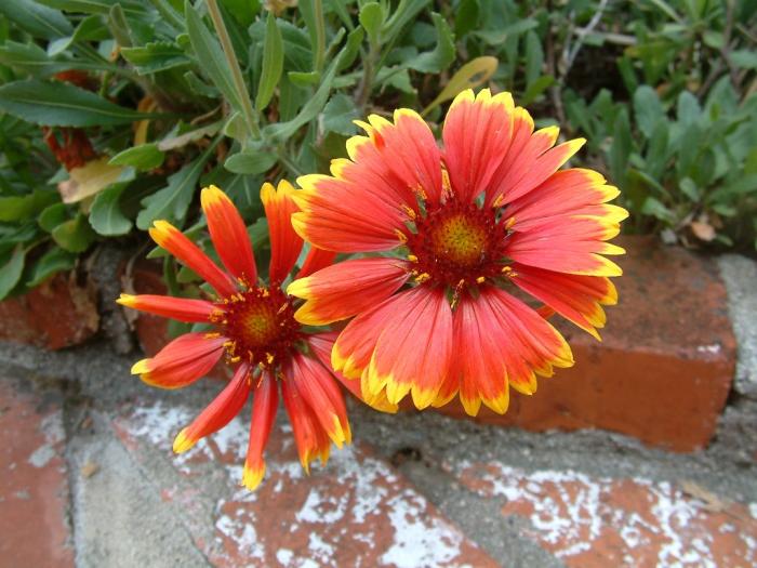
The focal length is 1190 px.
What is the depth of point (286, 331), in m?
0.309
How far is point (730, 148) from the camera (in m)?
0.383
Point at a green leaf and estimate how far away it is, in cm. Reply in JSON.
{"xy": [269, 63], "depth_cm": 29.8}
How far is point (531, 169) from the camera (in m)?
0.286
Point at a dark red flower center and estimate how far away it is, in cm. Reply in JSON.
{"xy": [457, 245], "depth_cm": 28.5}
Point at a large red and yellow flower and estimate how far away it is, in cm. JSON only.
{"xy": [456, 252], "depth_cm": 28.5}
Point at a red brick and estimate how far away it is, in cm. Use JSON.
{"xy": [642, 358], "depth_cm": 35.6}
